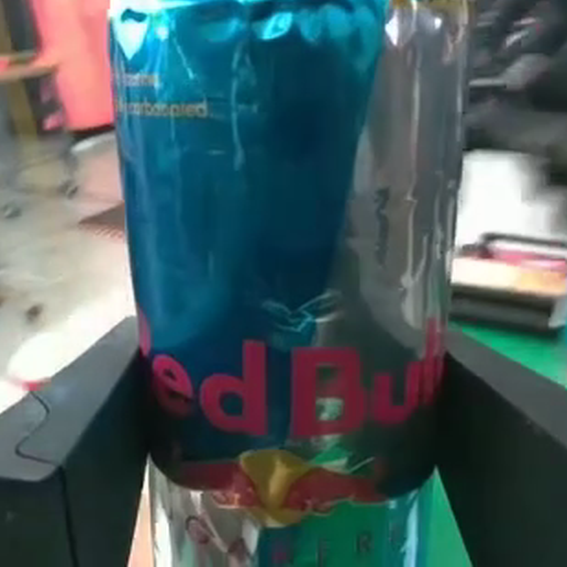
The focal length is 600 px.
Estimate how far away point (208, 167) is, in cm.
7.0
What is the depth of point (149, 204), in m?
0.077
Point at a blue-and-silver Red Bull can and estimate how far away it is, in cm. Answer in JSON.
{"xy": [287, 35], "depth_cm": 6.4}
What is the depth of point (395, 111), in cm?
6.8
